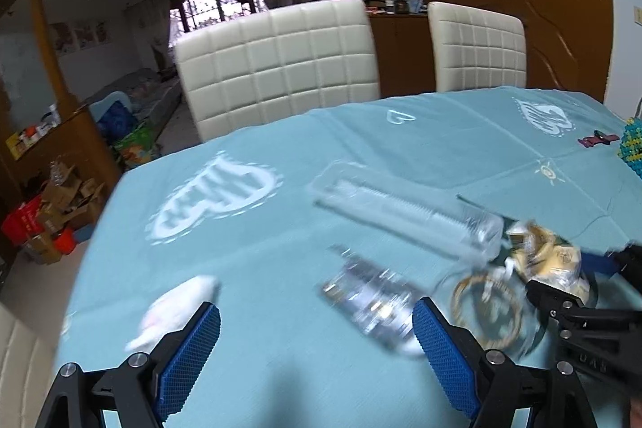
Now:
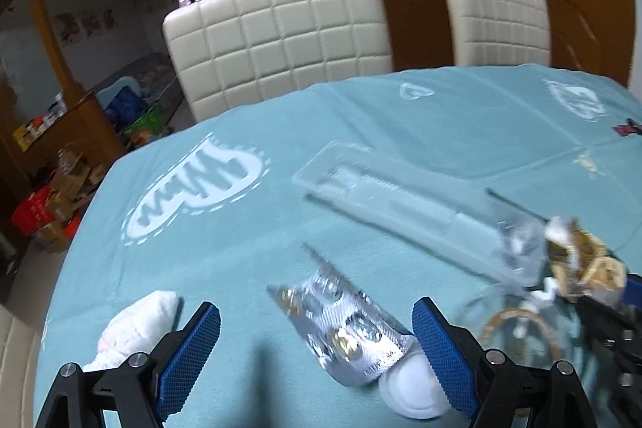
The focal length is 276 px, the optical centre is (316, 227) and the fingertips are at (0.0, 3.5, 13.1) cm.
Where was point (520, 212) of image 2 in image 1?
[484, 211]
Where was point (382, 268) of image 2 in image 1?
[378, 254]
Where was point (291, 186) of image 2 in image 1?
[303, 195]
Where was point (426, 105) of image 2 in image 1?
[410, 128]
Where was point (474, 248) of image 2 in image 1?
[448, 237]
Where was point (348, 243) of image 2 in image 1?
[351, 237]
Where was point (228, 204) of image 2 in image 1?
[249, 210]
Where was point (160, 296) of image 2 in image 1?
[201, 280]
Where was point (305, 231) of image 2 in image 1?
[317, 229]
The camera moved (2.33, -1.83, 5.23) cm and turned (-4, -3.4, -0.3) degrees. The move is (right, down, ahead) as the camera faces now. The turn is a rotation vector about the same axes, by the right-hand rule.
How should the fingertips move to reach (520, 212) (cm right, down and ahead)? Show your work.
In image 1: (484, 211)
Lens distortion: large, but it has little effect on this depth
Without the rotation = (484, 211) rotated by (4, 3.4, 0.3) degrees = (509, 191)
Parallax in y = 191 − 212 = -21 px
Pixels from centre = 191 − 227 = -36 px
Depth = (focal length × move down − pixels from centre × move ahead) ÷ parallax = (276 × (-1.83) − (-36) × 5.23) ÷ (-21) = (-505.08 − (-188.28)) ÷ (-21) = -316.8 ÷ (-21) = 15.1 cm
Right of the camera ≈ 14.0 cm
Down from the camera ≈ -1.0 cm
Offset = (right, down, depth) − fingertips = (14.0, -1.0, 15.1) − (0.0, 3.5, 13.1) = (14.0, -4.5, 2.0) cm
Between the fingers? no
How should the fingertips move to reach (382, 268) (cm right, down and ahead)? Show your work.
In image 1: (378, 254)
Lens distortion: small
Without the rotation = (378, 254) rotated by (4, 3.4, 0.3) degrees = (395, 235)
Parallax in y = 235 − 268 = -33 px
Pixels from centre = 235 − 227 = 8 px
Depth = (focal length × move down − pixels from centre × move ahead) ÷ parallax = (276 × (-1.83) − 8 × 5.23) ÷ (-33) = (-505.08 − 41.84) ÷ (-33) = -546.92 ÷ (-33) = 16.6 cm
Right of the camera = (x − centre x) × depth ÷ focal length = (382 − 316) × 16.6 ÷ 276 = 4.0 cm
Down from the camera = (y − centre y) × depth ÷ focal length = (268 − 227) × 16.6 ÷ 276 = 2.5 cm
Offset = (right, down, depth) − fingertips = (4.0, 2.5, 16.6) − (0.0, 3.5, 13.1) = (4.0, -1.0, 3.5) cm
Between the fingers? no
